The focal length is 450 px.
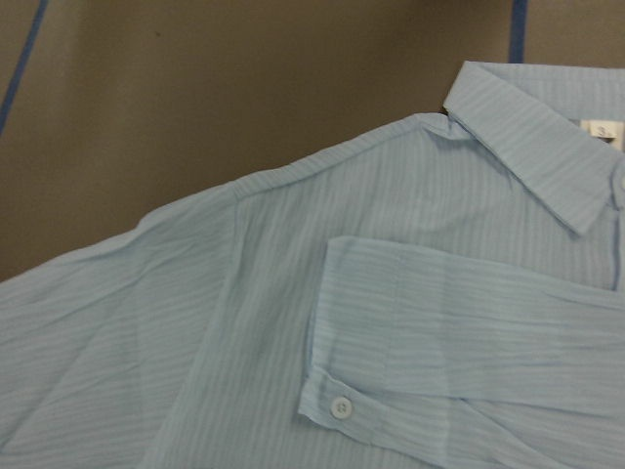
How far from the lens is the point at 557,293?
267 mm

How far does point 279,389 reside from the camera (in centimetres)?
27.7

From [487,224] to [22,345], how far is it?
1.067 ft

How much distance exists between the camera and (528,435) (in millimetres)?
249

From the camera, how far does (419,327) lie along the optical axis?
0.274m

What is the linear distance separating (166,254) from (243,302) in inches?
2.62

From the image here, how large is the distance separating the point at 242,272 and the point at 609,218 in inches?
9.16

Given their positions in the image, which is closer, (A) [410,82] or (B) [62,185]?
(A) [410,82]

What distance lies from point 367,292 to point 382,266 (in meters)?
0.019

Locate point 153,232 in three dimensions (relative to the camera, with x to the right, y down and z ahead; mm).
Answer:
(-113, -1, 320)

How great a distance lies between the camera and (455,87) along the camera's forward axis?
0.307 metres

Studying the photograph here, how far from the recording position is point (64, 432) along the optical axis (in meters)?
0.293

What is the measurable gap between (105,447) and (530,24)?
0.402m

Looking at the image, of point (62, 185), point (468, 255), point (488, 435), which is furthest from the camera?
point (62, 185)

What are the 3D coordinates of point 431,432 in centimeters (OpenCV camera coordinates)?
(6.7, 11.3, 25.7)

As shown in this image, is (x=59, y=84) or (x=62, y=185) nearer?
(x=62, y=185)

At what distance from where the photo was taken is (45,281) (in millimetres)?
324

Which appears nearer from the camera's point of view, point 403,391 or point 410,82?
point 403,391

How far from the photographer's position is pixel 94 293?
12.42 inches

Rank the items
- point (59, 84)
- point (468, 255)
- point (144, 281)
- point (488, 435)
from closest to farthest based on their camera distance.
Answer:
point (488, 435), point (468, 255), point (144, 281), point (59, 84)

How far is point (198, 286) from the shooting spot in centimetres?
30.4

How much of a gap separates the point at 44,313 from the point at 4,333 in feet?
0.106

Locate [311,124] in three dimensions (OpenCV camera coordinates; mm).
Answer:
(-2, -78, 324)
